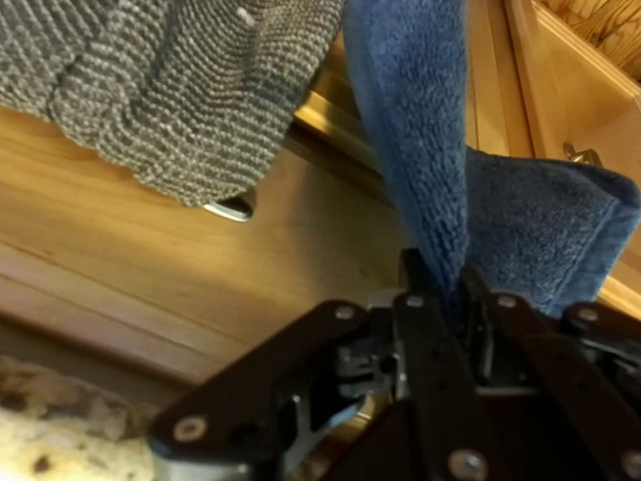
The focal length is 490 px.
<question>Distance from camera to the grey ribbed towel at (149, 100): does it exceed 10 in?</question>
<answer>nope</answer>
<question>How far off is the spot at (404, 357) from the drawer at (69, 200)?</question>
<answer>roughly 5.0 in</answer>
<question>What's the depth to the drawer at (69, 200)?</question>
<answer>roughly 6.6 in</answer>
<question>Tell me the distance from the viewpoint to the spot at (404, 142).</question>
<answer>roughly 6.2 in</answer>
